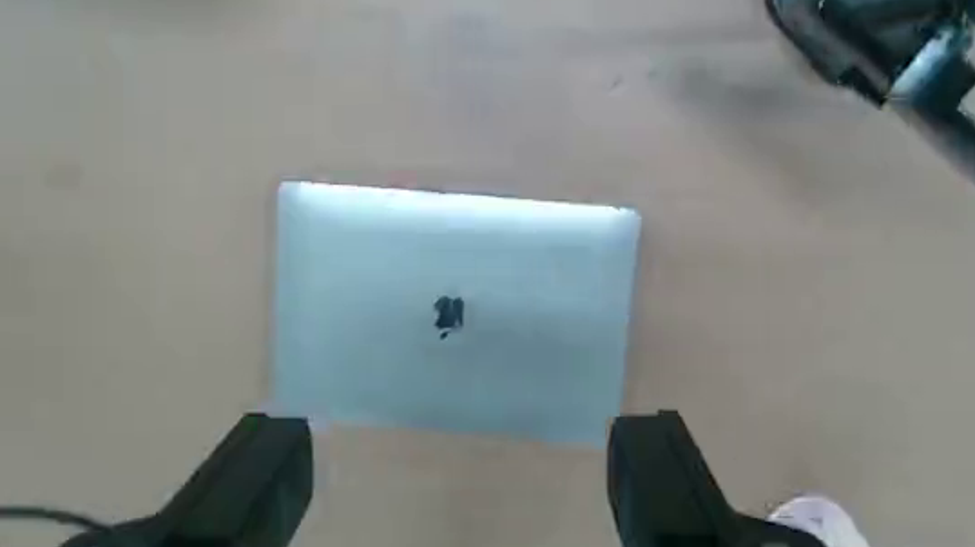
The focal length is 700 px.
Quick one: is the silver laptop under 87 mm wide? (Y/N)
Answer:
N.
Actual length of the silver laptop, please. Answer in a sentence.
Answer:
The maximum extent of the silver laptop is roughly 303 mm.
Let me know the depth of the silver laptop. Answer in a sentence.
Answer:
The photo places the silver laptop at a depth of 600 mm.
